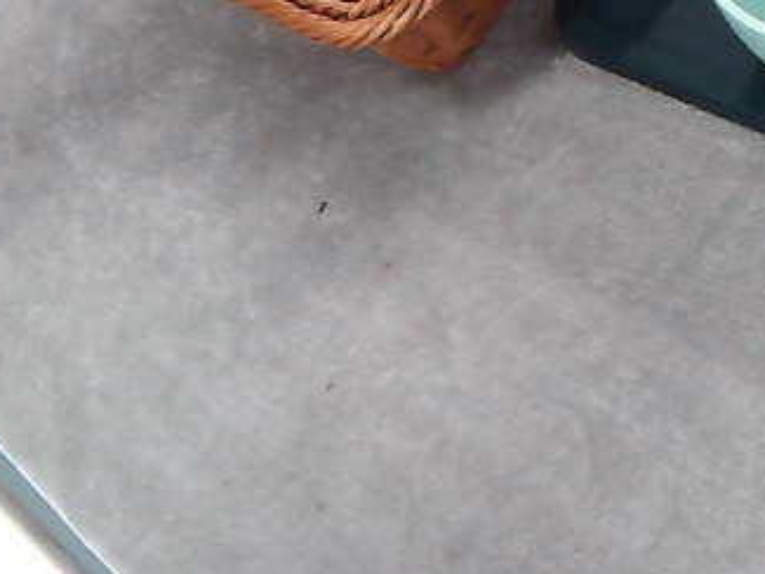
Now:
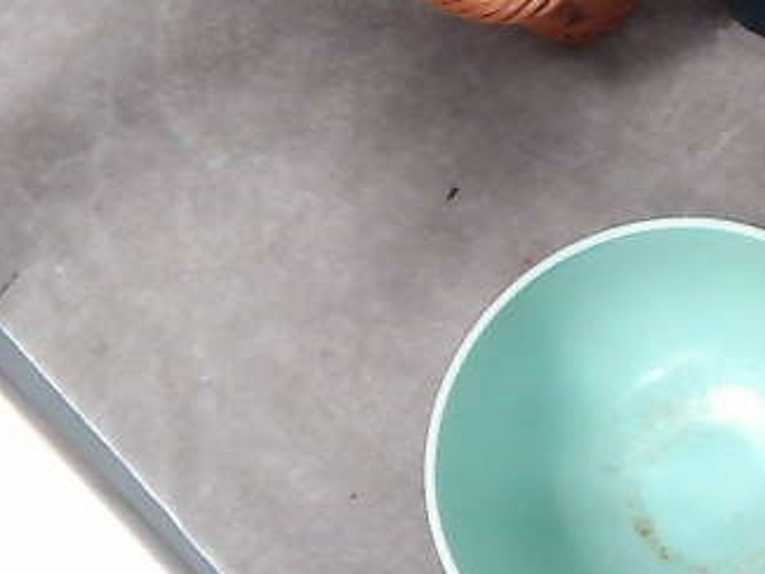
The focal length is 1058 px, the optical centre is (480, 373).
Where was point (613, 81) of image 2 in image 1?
[464, 105]
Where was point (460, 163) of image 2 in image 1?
[329, 180]
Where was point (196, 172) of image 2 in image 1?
[90, 196]
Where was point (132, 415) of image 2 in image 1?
[24, 420]
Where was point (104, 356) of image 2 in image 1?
out of view
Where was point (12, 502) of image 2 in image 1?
out of view
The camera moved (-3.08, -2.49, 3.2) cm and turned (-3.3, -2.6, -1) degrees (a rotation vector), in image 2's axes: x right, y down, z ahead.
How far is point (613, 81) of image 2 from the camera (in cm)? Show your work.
In image 1: (464, 105)
Lens distortion: small
Corrected for the turn = (464, 105) rotated by (3.3, 2.6, 1) degrees = (517, 39)
Parallax in x = 517 - 613 = -96 px
Pixels from centre = 517 - 480 = 37 px
Depth = (focal length * move right - pixels from centre * move ahead) / parallax = (1058 * (-3.08) - 37 * 3.2) / (-96) = (-3258.64 - 118.4) / (-96) = -3377.04 / (-96) = 35.2 cm
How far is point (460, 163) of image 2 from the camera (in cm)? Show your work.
In image 1: (329, 180)
Lens distortion: small
Corrected for the turn = (329, 180) rotated by (3.3, 2.6, 1) degrees = (380, 115)
Parallax in x = 380 - 460 = -80 px
Pixels from centre = 380 - 480 = -100 px
Depth = (focal length * move right - pixels from centre * move ahead) / parallax = (1058 * (-3.08) - (-100) * 3.2) / (-80) = (-3258.64 - (-320)) / (-80) = -2938.64 / (-80) = 36.7 cm
